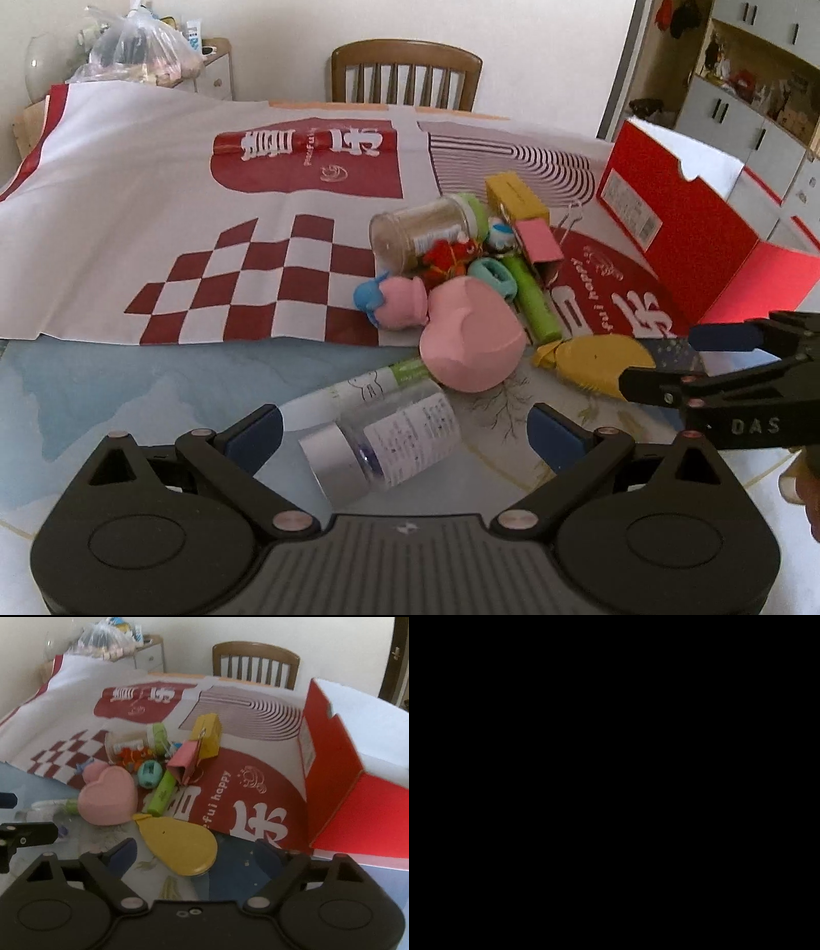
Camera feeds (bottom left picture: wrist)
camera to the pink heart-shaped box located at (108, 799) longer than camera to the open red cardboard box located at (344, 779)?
Yep
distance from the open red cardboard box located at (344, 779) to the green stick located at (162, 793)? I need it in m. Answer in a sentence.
The 3D distance between the open red cardboard box located at (344, 779) and the green stick located at (162, 793) comes to 0.179 m.
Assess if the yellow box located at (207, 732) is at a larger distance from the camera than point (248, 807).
Yep
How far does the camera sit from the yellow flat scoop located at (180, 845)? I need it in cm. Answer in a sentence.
Looking through the camera, the yellow flat scoop located at (180, 845) is about 18.6 cm away.
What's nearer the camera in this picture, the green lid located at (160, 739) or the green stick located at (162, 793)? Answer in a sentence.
In the depth comparison of the green lid located at (160, 739) and the green stick located at (162, 793), the closer one is the green stick.
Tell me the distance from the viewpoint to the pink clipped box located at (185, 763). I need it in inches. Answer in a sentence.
Relative to the camera, the pink clipped box located at (185, 763) sits at a depth of 9.1 in.
